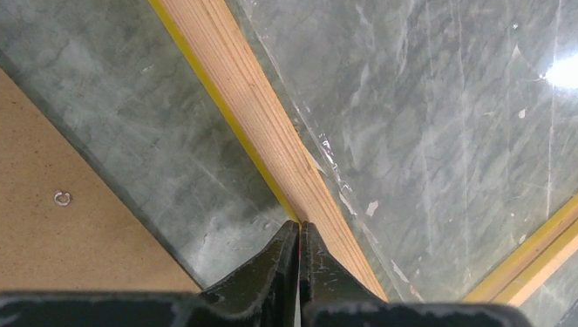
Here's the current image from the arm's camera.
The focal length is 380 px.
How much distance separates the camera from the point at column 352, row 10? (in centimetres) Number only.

15.4

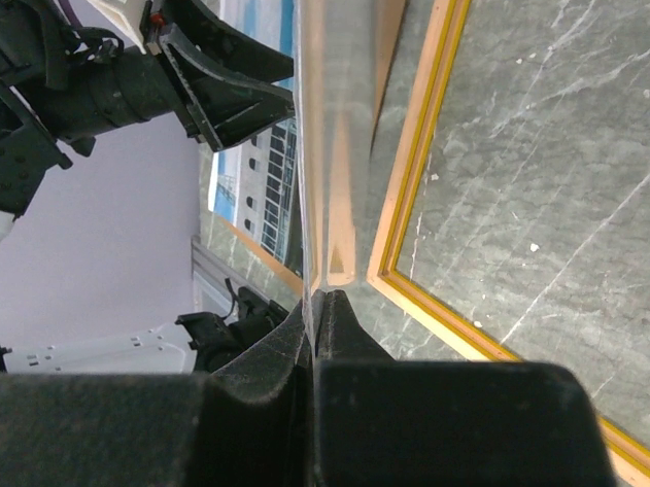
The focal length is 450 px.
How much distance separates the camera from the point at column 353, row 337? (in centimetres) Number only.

9.6

